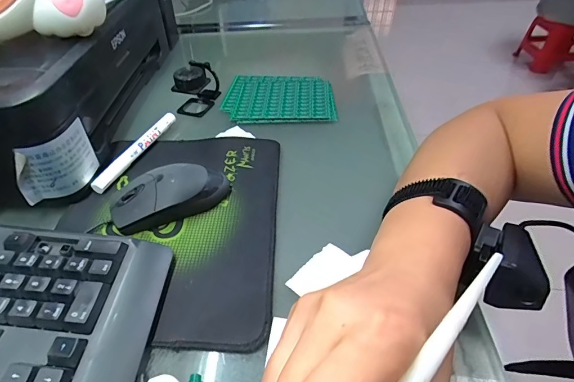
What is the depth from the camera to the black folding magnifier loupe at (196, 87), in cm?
49.1
